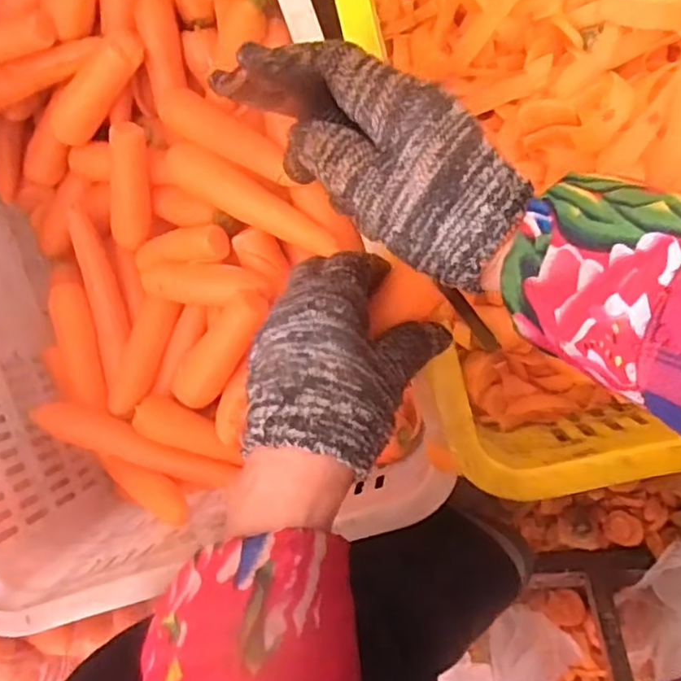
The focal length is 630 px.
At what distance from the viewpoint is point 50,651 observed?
1.656ft

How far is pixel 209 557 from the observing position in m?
0.267

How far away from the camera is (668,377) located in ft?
0.751

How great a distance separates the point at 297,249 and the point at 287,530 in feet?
1.033

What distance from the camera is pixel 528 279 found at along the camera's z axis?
25.2 cm

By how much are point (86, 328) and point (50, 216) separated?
0.481 feet

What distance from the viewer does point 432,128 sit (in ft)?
0.824

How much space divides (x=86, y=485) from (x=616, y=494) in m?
0.518

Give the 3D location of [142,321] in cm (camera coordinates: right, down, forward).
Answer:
(-17.7, -1.7, 57.0)

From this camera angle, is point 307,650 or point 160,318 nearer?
point 307,650

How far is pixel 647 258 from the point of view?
0.225 metres

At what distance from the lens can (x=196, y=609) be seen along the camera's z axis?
0.257m

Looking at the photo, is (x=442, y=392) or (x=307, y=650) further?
(x=442, y=392)

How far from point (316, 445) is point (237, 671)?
0.091 meters

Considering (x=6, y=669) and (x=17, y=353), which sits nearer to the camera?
(x=6, y=669)

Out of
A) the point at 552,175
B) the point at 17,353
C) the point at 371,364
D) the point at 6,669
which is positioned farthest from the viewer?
the point at 17,353

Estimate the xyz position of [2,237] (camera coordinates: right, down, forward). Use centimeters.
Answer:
(-32.1, -9.7, 60.4)

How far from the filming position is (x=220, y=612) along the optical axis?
25.2cm

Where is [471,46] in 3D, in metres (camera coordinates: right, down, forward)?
(0.090, -0.203, 0.438)

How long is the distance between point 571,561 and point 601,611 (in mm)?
51

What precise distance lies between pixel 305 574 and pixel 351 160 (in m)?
0.172

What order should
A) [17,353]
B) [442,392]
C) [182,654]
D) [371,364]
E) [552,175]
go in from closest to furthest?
[182,654] → [371,364] → [442,392] → [552,175] → [17,353]

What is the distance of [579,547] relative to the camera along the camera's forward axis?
25.10 inches
